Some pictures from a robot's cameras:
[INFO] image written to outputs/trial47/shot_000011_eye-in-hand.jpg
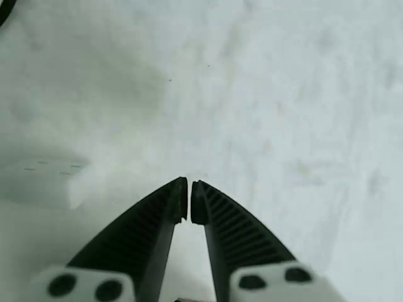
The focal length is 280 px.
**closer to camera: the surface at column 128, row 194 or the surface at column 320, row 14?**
The surface at column 320, row 14.

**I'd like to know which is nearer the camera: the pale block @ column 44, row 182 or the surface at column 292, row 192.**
The pale block @ column 44, row 182.

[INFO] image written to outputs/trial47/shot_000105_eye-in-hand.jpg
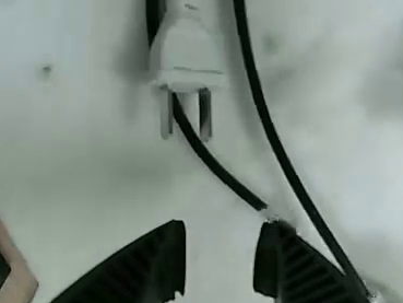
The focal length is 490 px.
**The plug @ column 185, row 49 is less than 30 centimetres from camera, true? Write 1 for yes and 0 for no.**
1

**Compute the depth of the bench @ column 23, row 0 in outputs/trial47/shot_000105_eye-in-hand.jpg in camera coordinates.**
16.3 centimetres.

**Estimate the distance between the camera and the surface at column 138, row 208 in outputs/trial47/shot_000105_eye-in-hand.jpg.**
16.5 centimetres.

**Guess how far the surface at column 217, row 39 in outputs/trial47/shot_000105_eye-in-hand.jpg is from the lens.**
16.1 centimetres.

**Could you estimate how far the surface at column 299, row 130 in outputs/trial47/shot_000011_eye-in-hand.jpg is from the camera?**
18.0 centimetres.

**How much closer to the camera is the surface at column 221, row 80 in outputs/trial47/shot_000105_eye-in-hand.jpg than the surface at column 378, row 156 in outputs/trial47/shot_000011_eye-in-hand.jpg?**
3.1 centimetres.

